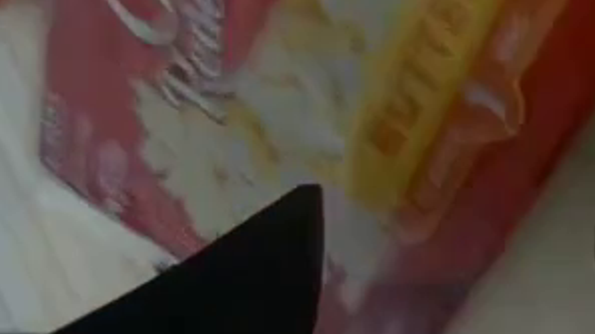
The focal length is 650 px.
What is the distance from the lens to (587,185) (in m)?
0.113

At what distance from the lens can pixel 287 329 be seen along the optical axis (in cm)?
8.6

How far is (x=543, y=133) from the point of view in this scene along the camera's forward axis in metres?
0.102

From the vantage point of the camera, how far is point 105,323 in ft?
0.221

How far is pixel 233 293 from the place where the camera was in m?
0.074

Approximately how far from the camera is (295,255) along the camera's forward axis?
88mm

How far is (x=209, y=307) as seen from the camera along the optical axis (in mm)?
71

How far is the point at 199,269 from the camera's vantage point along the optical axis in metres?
0.078
